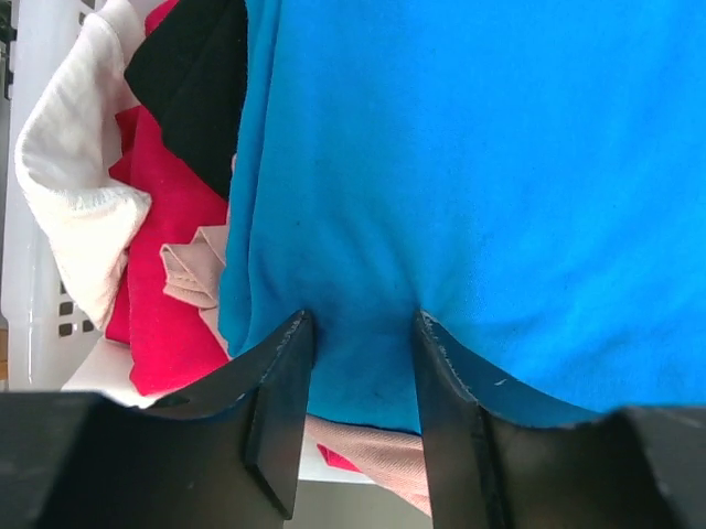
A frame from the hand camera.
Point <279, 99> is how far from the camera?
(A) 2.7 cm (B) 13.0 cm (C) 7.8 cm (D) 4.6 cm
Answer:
(B)
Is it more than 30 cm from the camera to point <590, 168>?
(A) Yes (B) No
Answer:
(B)
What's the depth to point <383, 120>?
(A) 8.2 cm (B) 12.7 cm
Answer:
(B)
